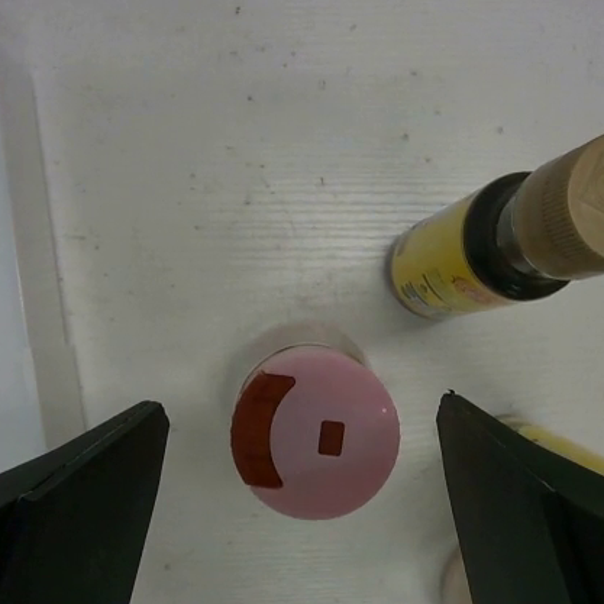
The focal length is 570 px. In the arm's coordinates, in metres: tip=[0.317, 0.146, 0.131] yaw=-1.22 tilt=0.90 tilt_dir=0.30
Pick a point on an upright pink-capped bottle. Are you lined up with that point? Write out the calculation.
Upright pink-capped bottle: pixel (316, 433)
Spot straight below the gripper: (300, 411)
Gap right in the image ≈ 0.004 m
Gap up in the image ≈ -0.006 m
Image right, in the arm's axes = (cos(yaw), sin(yaw)) = (cos(-1.22), sin(-1.22)) = (0.344, -0.939)
Image up, in the arm's axes = (-sin(yaw), cos(yaw)) = (0.939, 0.344)
Move = gap right · image right + gap up · image up = 0.004 · (0.344, -0.939) + (-0.006) · (0.939, 0.344) = (-0.004, -0.006) m
Goal = tip + move = (0.317, 0.146) + (-0.004, -0.006) = (0.313, 0.140) m
Distance to move = √((-0.004)² + (-0.006)²) = 0.007 m
Lined up (within 0.02 m)? 0.007 < 0.02, so yes
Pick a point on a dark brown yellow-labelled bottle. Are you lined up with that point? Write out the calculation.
Dark brown yellow-labelled bottle: pixel (549, 226)
Spot straight below the gripper: (300, 411)
Gap right in the image ≈ 0.053 m
Gap up in the image ≈ 0.041 m
Image right, in the arm's axes = (cos(yaw), sin(yaw)) = (cos(-1.22), sin(-1.22)) = (0.344, -0.939)
Image up, in the arm's axes = (-sin(yaw), cos(yaw)) = (0.939, 0.344)
Move = gap right · image right + gap up · image up = 0.053 · (0.344, -0.939) + 0.041 · (0.939, 0.344) = (0.057, -0.036) m
Goal = tip + move = (0.317, 0.146) + (0.057, -0.036) = (0.374, 0.110) m
Distance to move = √(0.057² + (-0.036)²) = 0.067 m
Lined up (within 0.02 m)? 0.067 ≥ 0.02, so no
